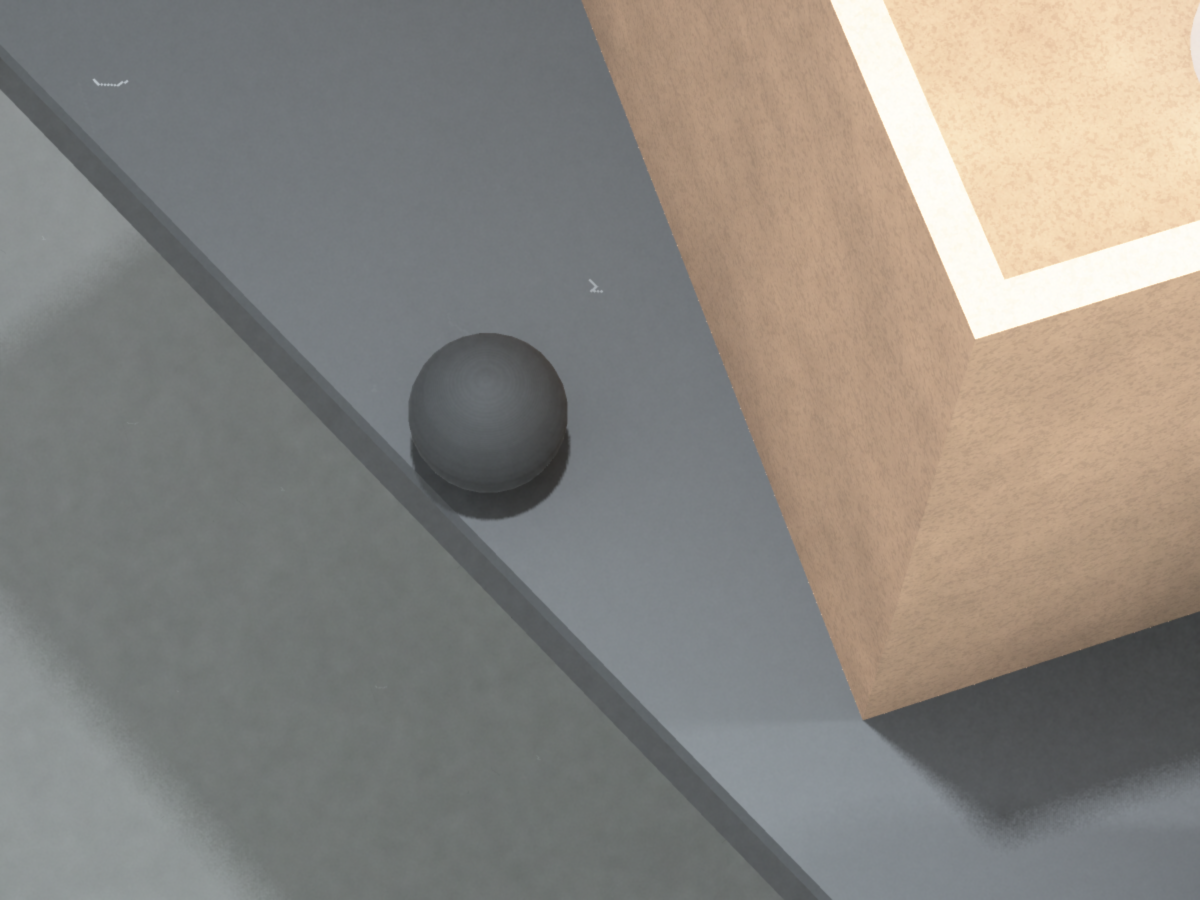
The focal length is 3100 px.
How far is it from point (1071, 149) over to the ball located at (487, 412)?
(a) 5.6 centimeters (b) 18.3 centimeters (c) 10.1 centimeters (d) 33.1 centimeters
b
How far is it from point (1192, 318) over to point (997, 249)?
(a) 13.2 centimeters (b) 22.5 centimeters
b
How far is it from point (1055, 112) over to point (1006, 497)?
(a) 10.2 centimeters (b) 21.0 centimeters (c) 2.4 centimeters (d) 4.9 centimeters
b
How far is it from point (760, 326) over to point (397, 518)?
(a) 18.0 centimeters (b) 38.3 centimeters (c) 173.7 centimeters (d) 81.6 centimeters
d
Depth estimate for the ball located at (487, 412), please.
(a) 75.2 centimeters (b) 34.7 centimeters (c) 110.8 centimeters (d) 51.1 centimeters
a
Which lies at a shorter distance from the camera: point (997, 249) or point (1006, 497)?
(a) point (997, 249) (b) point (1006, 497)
b
